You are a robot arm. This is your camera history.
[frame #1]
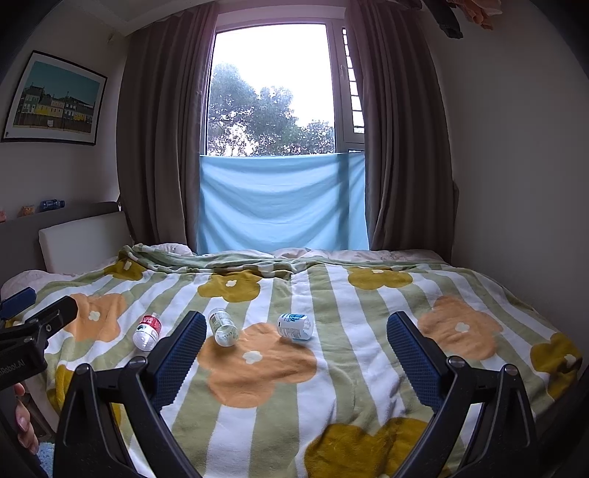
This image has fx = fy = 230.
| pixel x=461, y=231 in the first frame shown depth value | 107.3 centimetres |
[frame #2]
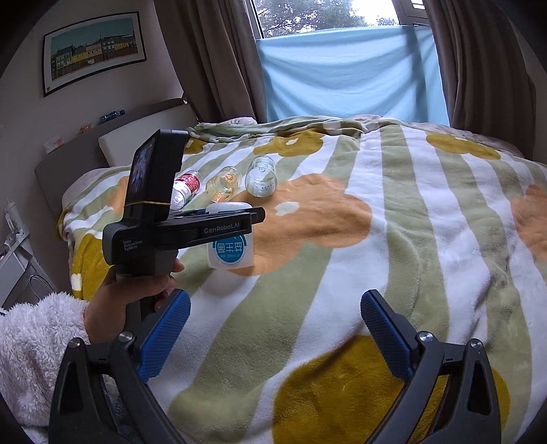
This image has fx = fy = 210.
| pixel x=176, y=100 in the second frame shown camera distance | 110.3 centimetres |
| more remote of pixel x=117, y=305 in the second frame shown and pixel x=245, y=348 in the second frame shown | Pixel x=245, y=348 in the second frame shown |
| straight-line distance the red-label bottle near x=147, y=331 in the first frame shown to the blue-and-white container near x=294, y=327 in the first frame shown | 37.9 centimetres |
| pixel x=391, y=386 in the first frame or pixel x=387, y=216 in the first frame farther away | Pixel x=387, y=216 in the first frame |
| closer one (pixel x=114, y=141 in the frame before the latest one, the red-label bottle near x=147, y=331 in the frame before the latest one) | The red-label bottle near x=147, y=331 in the frame before the latest one |
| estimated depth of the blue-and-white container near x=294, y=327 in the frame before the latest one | 51.8 centimetres |
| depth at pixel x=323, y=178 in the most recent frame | 42.8 centimetres |
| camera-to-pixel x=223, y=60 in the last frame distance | 86.1 centimetres |
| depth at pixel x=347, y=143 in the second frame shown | 55.1 centimetres |
